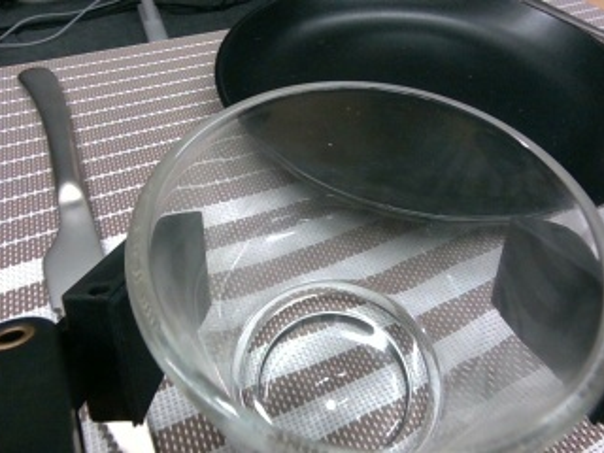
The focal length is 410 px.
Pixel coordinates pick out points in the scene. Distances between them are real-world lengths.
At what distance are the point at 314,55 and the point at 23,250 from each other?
0.175 meters

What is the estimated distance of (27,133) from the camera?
0.670ft

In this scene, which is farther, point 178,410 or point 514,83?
point 514,83

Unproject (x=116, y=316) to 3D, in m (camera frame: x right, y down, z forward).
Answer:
(-0.029, 0.014, 0.065)

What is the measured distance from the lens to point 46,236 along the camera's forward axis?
165 millimetres

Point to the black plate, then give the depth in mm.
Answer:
(482, 85), 226 mm

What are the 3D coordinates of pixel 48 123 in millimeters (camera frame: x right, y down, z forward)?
(-121, -49, 198)

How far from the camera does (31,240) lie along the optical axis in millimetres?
164

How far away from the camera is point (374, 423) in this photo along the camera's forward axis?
0.338 feet

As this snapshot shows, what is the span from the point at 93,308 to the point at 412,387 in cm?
8.4

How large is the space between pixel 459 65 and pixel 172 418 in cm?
23.2

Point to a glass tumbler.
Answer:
(367, 284)

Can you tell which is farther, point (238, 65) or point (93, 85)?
point (93, 85)

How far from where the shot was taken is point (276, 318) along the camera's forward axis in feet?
0.425

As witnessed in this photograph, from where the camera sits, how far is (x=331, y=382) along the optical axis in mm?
113

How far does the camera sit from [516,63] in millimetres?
236

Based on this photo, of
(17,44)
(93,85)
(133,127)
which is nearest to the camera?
(133,127)

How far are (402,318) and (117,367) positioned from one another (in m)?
0.085

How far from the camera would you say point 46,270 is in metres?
0.152
